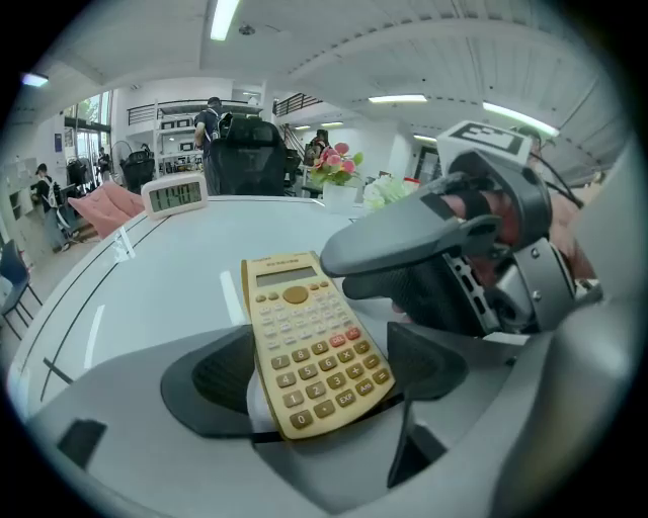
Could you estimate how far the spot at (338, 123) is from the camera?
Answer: 425 centimeters.
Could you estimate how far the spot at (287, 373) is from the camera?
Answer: 7 centimeters.
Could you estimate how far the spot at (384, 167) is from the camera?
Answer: 422 centimeters.
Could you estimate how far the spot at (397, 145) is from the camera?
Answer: 386 centimeters.
